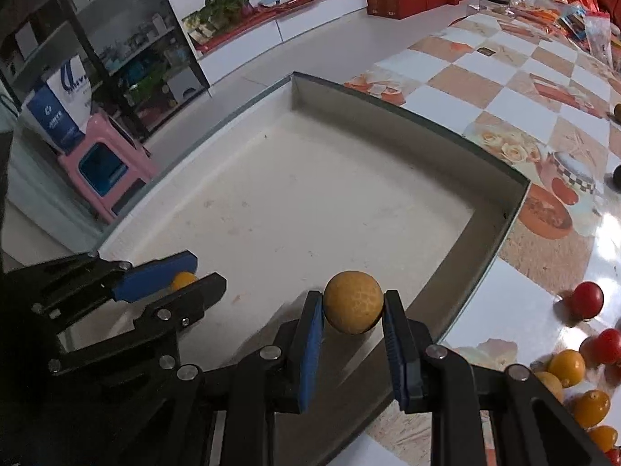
- the yellow fruit located at column 567, row 365 observed depth: 3.7 inches
- width of the tan round fruit located at column 352, row 296 in scene: 1.0 inches
- the tan round fruit located at column 352, row 296 camera range: 4.2 inches
- point-to-point distance the yellow fruit located at column 567, row 365–the tan round fruit located at column 352, row 296: 4.5 inches
